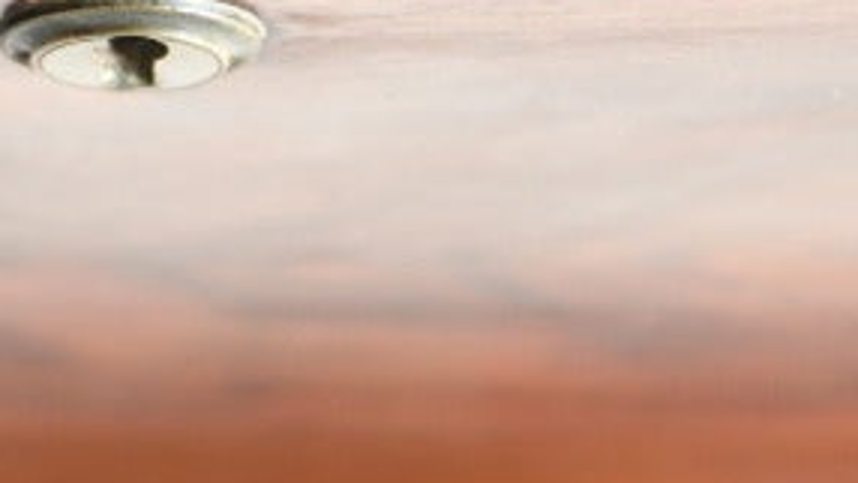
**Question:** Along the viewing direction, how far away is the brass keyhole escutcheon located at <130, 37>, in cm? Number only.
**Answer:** 36.1

